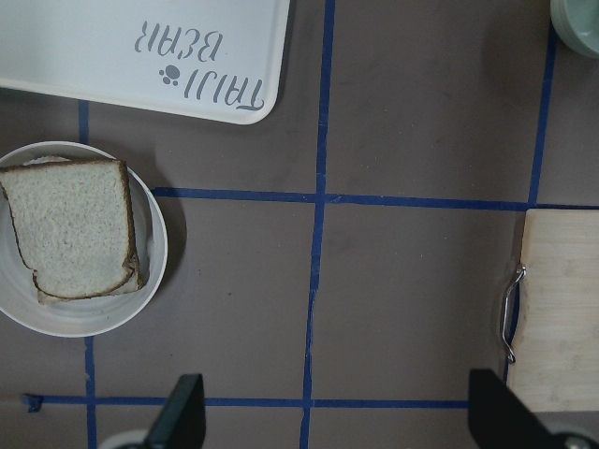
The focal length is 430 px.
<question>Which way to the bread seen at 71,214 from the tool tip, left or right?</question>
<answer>left</answer>
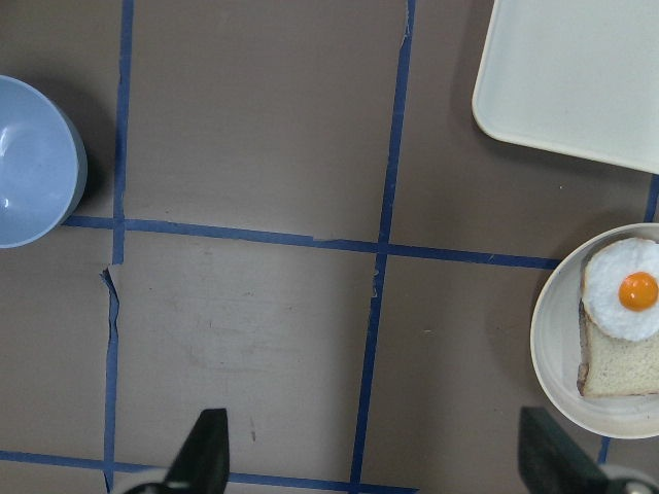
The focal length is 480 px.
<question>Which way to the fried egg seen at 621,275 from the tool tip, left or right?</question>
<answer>right</answer>
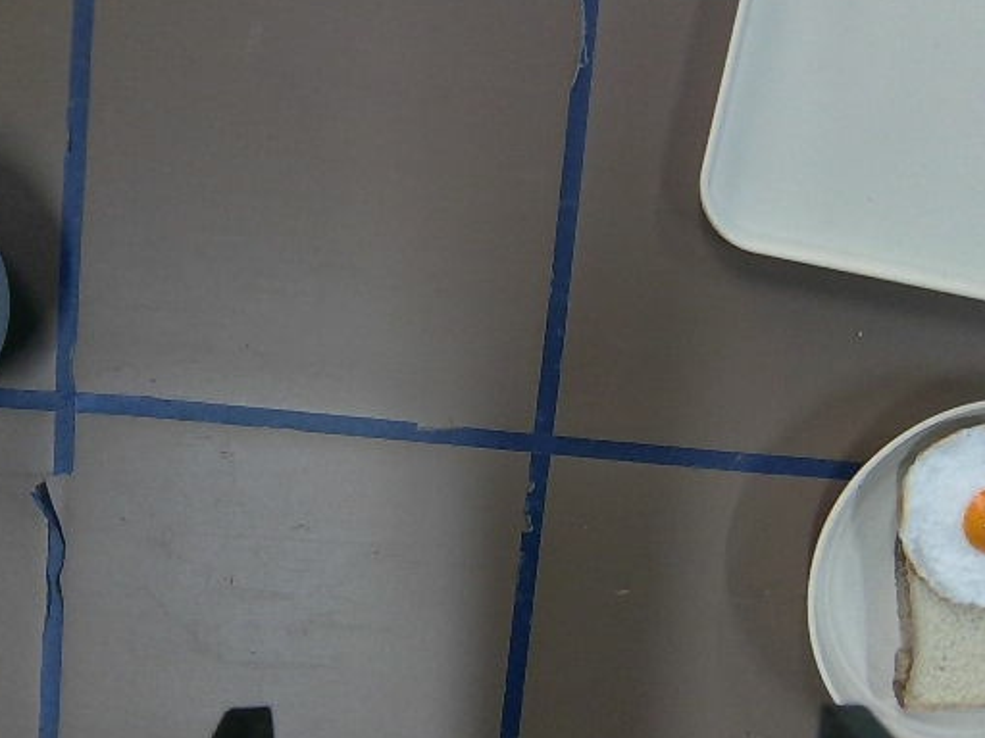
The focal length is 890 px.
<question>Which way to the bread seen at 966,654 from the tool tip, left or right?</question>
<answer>right</answer>
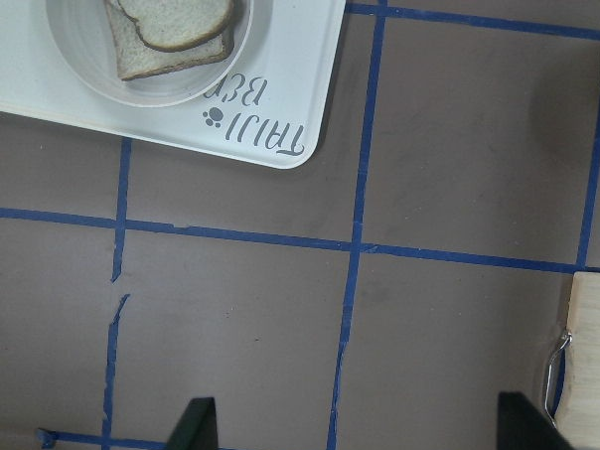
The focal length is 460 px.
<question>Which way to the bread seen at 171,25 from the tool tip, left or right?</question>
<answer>left</answer>
